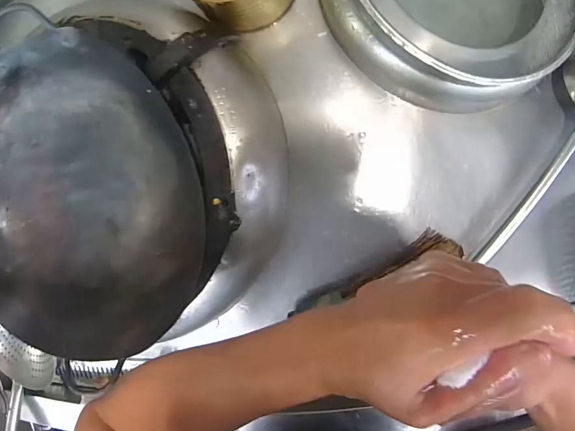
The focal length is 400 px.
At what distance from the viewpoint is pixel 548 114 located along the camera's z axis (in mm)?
519

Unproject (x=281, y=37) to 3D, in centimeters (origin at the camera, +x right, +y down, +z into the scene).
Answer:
(-0.5, -27.3, 57.3)

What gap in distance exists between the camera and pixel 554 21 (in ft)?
1.222

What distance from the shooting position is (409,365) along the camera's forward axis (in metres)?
0.159

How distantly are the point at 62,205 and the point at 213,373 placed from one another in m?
0.449

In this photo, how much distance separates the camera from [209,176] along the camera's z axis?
47.2 cm

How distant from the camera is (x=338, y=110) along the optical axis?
120.4 cm

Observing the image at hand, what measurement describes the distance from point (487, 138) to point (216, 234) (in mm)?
418

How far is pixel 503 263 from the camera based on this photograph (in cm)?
53.5

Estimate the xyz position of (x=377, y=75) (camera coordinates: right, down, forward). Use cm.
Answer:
(12.6, -18.9, 51.3)

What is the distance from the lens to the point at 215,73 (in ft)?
1.541

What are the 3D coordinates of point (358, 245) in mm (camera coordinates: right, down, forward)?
(104, 44, 580)

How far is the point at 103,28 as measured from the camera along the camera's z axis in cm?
44.6

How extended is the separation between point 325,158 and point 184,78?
0.234 m

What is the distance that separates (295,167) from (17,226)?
18.12 inches

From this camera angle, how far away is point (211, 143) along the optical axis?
0.466 m
